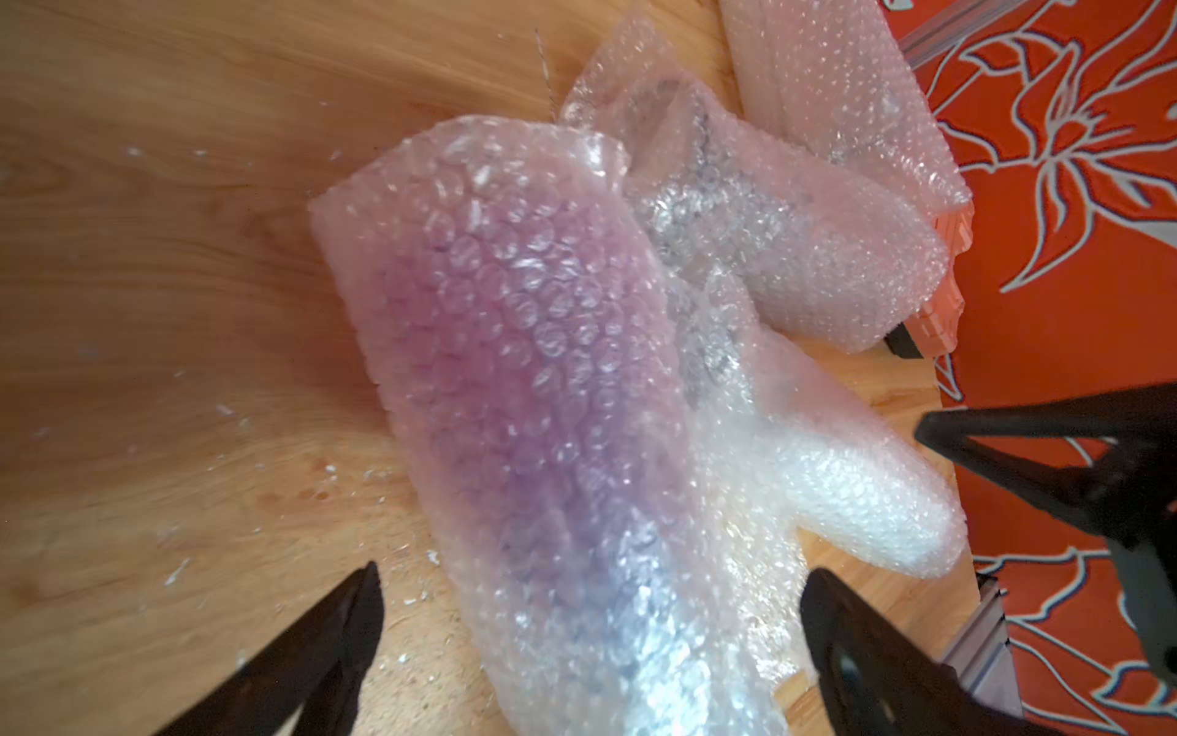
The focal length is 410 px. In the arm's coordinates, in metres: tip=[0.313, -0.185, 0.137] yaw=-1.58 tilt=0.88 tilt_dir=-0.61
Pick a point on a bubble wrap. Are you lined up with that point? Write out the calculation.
Bubble wrap: pixel (484, 243)
Where the gripper would land, going straight down: (538, 563)
Error right in the image ≈ -0.023 m
Error up in the image ≈ 0.084 m
Image right, in the arm's axes = (cos(yaw), sin(yaw)) = (cos(-1.58), sin(-1.58)) = (-0.009, -1.000)
Image up, in the arm's axes = (-sin(yaw), cos(yaw)) = (1.000, -0.009)
Move = error right × image right + error up × image up = -0.023 × (-0.009, -1.000) + 0.084 × (1.000, -0.009) = (0.084, 0.022) m
Target = tip + move = (0.313, -0.185) + (0.084, 0.022) = (0.397, -0.163) m
Distance to move = √(0.084² + 0.022²) = 0.087 m
Lined up (within 0.02 m)? 0.087 ≥ 0.02, so no
